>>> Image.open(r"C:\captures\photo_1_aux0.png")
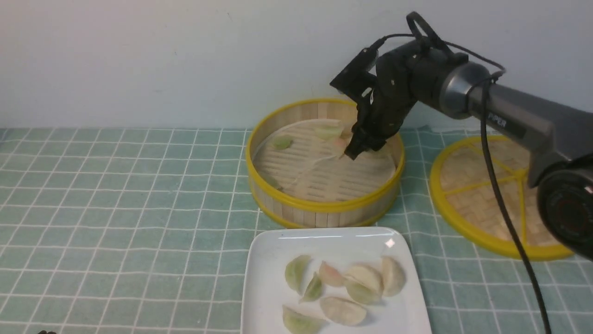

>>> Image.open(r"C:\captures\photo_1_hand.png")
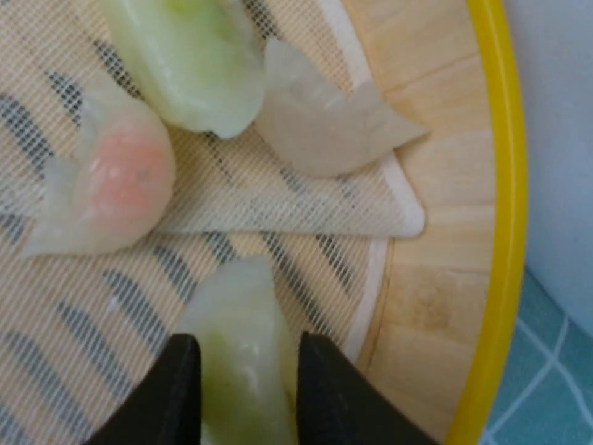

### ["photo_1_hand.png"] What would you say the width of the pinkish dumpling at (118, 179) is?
0.030 m

